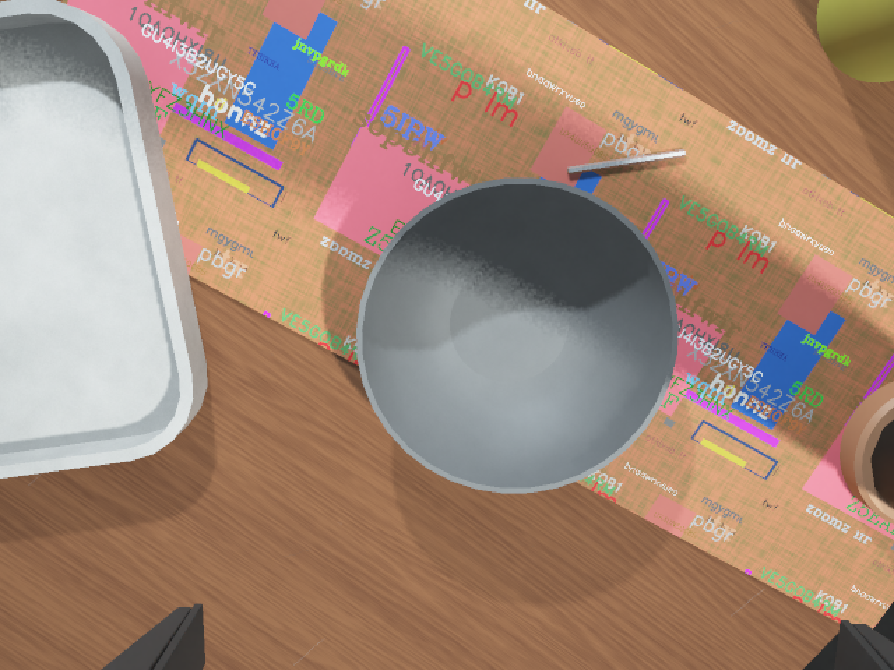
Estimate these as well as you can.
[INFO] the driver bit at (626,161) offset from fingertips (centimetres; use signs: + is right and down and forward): 8.1, -8.1, 33.6
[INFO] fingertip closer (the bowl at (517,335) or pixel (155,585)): bowl at (517,335)
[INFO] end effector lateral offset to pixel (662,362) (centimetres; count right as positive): 9.6
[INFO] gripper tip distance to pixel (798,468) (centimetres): 40.7
